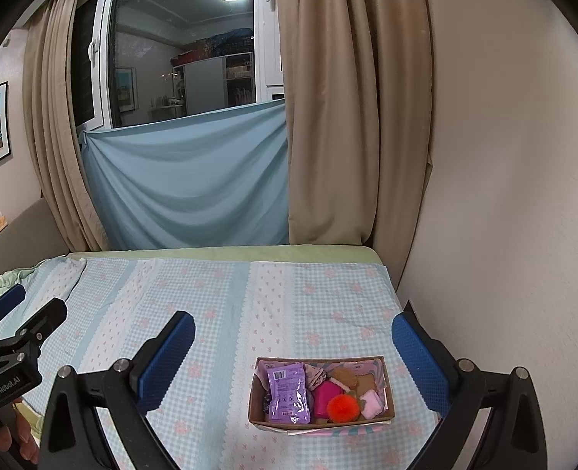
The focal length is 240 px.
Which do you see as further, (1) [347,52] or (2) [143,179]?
(2) [143,179]

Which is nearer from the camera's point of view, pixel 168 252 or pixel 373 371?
pixel 373 371

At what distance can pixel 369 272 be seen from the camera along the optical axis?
0.914 metres

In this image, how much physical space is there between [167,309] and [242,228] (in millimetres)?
634

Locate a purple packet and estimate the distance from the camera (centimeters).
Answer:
(288, 393), 46.0 centimeters

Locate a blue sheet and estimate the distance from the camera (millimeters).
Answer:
(191,185), 1132 millimeters

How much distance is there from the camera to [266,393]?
49.6 centimetres

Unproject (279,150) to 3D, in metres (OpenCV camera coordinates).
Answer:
(-0.045, -0.394, 1.062)

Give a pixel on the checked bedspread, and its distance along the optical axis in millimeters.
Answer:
(222, 331), 701 millimeters

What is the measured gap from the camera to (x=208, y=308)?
780 mm

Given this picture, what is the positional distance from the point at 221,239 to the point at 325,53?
106.4 cm

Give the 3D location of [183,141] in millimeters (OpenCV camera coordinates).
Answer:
(-502, -452, 992)

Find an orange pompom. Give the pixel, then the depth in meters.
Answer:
(343,407), 0.414 meters

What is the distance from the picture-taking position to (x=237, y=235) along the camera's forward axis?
130.4 cm

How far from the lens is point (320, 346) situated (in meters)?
0.646

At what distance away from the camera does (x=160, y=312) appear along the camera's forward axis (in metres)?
0.754

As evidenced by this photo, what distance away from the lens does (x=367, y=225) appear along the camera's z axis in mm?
990

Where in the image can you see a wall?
(502,215)

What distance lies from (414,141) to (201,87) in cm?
90.7

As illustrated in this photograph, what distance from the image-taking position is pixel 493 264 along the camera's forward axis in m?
0.477

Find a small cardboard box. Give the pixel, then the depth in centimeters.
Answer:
[385, 384], 44.8 centimeters

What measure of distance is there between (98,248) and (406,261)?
1760 mm

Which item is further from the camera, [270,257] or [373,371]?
[270,257]
